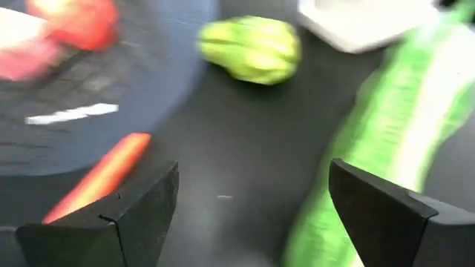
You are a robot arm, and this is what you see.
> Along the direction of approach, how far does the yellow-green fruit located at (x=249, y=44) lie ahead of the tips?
Approx. 0.138m.
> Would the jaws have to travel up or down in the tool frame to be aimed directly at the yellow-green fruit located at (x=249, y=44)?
Up.
